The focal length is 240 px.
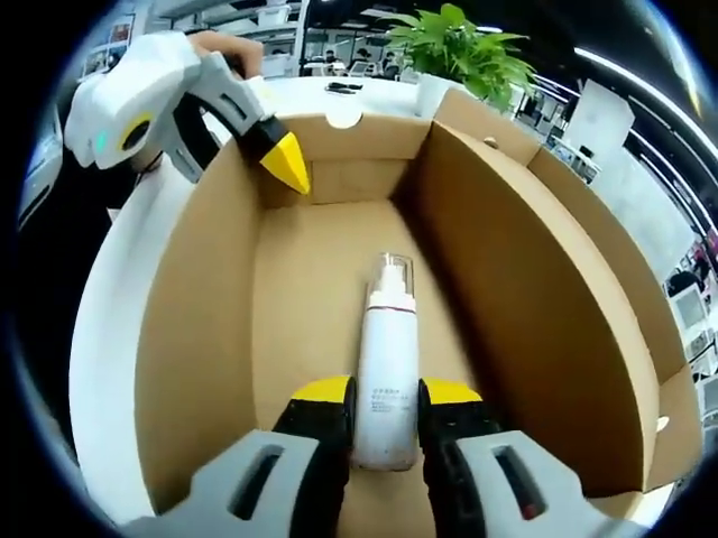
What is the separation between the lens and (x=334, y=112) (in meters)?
0.441

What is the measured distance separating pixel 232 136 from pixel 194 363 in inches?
5.32

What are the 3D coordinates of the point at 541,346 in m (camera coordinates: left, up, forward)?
(-0.089, -0.040, 0.100)

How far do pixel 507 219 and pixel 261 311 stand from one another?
16.3cm

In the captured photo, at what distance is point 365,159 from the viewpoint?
18.2 centimetres

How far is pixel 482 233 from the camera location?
14.0 centimetres

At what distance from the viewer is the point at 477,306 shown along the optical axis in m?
0.151

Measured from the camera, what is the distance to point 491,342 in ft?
0.450

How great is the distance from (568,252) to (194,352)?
16.5cm

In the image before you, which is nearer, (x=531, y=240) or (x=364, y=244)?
(x=531, y=240)

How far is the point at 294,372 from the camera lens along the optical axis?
12.3 cm

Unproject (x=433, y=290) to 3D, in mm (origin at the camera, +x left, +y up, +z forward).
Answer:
(-43, -13, 171)

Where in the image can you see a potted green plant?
[460, 45]

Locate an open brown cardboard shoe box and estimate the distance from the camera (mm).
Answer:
(539, 303), 102 mm

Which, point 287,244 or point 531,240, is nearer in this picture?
point 531,240

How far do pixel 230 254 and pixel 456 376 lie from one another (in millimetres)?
154

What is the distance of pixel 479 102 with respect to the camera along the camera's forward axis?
0.160 meters

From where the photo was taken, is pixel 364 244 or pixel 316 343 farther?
pixel 364 244

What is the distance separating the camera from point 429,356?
0.140 m

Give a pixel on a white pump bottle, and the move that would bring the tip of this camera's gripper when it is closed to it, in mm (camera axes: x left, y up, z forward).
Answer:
[387,359], offset (5, 14, -18)
